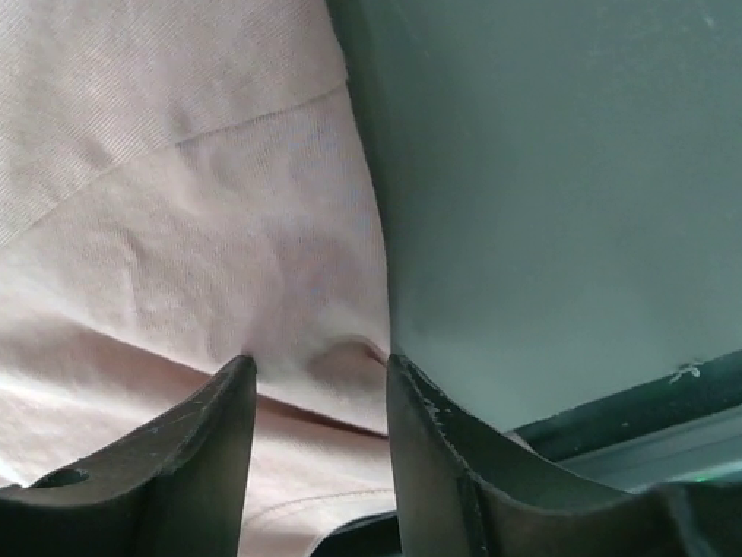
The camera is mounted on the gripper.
<question>Does the TCP fall short of the cloth located at x=121, y=195 after 38 mm along its heading?</question>
<answer>No.</answer>
<question>Quick one: is the cloth located at x=121, y=195 leftward of the tool tip?</question>
<answer>Yes.</answer>
